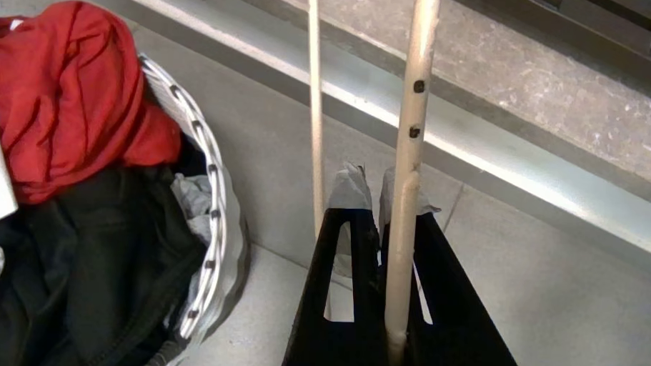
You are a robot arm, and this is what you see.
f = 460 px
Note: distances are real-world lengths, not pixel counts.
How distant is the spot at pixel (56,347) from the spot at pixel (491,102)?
44.3 centimeters
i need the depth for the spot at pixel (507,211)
72.2 centimeters
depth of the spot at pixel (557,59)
48.0 centimeters
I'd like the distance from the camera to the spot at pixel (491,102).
47.2 centimeters
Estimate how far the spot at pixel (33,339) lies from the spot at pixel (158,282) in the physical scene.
9.7 centimeters
